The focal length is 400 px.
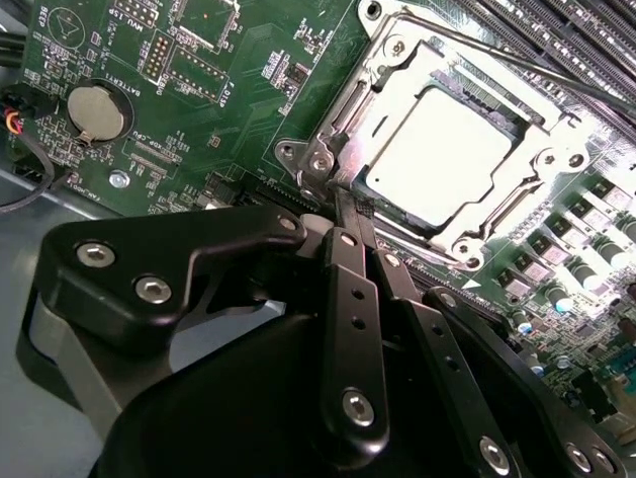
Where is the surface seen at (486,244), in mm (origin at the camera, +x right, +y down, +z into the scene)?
(73, 2, 172)

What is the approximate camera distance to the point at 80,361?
0.07 metres

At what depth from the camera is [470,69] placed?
13.3 cm

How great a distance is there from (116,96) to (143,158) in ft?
0.08

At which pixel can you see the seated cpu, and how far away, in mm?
(439,157), 144 mm

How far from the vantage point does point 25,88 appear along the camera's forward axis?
14.0 cm

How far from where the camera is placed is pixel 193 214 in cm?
9.5

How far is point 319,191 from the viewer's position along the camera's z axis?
6.23 inches

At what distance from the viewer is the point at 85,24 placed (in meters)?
0.13

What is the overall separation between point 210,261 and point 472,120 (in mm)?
102

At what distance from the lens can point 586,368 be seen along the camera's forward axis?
0.688ft

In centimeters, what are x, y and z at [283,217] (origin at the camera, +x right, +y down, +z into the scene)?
(-1.0, -0.6, 11.3)

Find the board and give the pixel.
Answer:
(246, 86)

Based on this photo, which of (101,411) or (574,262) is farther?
(574,262)

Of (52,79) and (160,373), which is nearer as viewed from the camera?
(160,373)

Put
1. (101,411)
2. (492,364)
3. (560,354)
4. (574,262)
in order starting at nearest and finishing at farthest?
1. (101,411)
2. (492,364)
3. (574,262)
4. (560,354)

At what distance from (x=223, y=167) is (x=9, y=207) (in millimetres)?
74

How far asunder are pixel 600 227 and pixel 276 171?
0.428ft

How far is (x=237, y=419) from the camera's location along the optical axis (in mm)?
62
